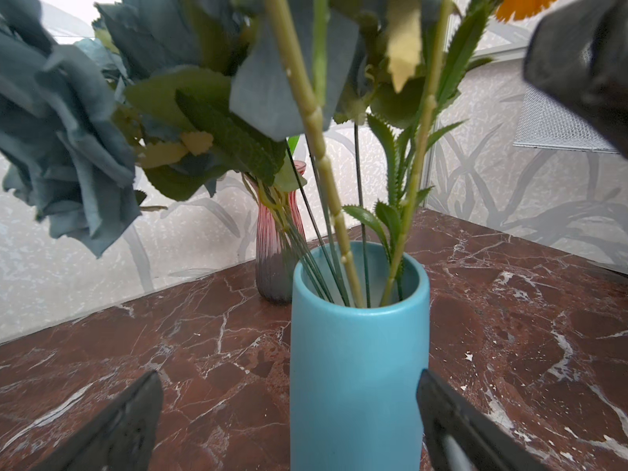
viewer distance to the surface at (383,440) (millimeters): 130
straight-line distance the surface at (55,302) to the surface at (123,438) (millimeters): 562
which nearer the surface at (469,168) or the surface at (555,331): surface at (555,331)
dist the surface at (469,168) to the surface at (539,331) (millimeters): 491
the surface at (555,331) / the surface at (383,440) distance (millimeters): 417
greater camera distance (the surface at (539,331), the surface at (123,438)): surface at (539,331)
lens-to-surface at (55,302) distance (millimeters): 439
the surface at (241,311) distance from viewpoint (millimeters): 447
